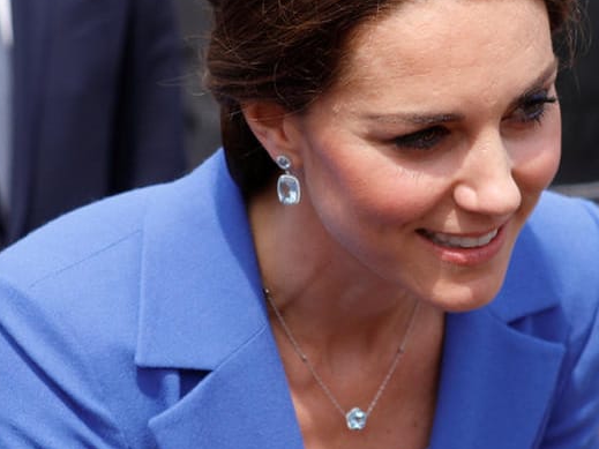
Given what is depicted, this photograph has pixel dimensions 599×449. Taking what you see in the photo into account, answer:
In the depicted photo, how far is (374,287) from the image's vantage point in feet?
15.9

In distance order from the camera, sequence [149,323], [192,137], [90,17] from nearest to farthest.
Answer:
[149,323]
[90,17]
[192,137]

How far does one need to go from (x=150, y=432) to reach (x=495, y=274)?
39 centimetres

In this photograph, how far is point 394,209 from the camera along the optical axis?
4526 millimetres

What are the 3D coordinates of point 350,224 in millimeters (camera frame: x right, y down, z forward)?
(47, 0, 4578)

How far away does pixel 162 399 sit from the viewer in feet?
14.7

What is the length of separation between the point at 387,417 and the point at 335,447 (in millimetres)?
84

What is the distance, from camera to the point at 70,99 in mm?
5852

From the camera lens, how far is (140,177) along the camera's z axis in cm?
620

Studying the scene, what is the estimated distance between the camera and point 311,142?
4633 millimetres

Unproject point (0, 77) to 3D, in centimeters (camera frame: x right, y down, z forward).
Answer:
(-35, -17, 579)

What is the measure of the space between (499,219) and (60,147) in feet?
4.57

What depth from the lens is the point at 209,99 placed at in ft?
27.8

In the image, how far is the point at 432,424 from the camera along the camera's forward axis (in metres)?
4.83

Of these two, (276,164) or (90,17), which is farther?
(90,17)

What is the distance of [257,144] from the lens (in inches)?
191

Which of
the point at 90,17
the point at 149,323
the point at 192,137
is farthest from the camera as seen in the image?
the point at 192,137

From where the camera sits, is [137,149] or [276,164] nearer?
[276,164]

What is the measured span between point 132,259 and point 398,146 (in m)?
0.27

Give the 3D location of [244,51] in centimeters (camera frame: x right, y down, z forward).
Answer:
(-5, -16, 467)

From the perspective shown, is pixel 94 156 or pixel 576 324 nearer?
pixel 576 324

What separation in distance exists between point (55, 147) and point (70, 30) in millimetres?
142

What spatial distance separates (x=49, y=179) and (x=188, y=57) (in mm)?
2991
